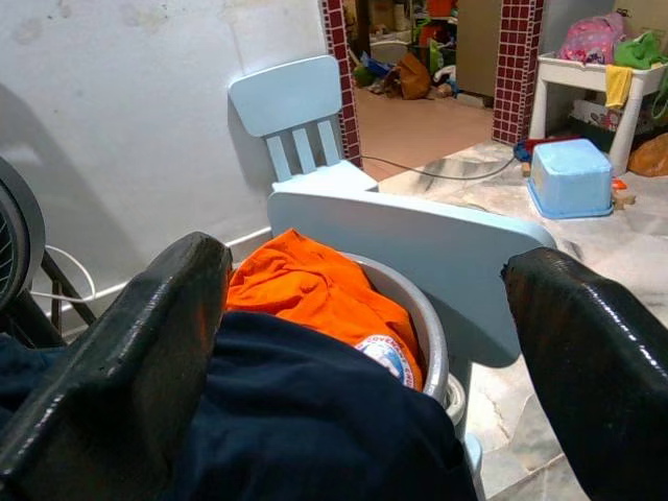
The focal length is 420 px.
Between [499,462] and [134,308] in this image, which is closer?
[134,308]

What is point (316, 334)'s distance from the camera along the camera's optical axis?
1.234 ft

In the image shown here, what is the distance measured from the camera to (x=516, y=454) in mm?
878

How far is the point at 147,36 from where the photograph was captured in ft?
3.84

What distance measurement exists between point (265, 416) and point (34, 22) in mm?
1250

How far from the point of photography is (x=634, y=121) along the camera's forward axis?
61.10 inches

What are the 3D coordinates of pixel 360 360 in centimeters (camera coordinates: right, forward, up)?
(2.2, 35.9, -9.8)

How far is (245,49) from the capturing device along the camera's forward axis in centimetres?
129.3

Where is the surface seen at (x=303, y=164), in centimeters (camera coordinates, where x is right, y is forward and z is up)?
(-11.1, 145.9, 28.6)

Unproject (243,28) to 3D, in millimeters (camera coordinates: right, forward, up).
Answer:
(-278, 1267, 663)

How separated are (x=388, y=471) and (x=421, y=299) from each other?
18.6 cm

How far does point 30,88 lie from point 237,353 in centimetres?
116.8

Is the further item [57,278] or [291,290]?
[57,278]

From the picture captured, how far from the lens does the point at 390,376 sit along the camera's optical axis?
349 mm

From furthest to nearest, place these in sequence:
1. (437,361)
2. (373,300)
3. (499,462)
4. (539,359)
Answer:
1. (499,462)
2. (373,300)
3. (437,361)
4. (539,359)

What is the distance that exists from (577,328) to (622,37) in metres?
1.97

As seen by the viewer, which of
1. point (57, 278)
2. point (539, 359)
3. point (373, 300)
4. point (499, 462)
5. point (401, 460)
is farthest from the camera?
point (57, 278)

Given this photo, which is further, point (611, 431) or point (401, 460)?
point (401, 460)

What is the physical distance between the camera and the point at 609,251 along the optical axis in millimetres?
1323

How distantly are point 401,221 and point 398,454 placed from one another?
10.52 inches

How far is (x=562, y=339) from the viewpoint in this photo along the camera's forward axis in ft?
0.26

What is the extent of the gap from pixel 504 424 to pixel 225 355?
0.81 m

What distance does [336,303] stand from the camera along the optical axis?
0.47m
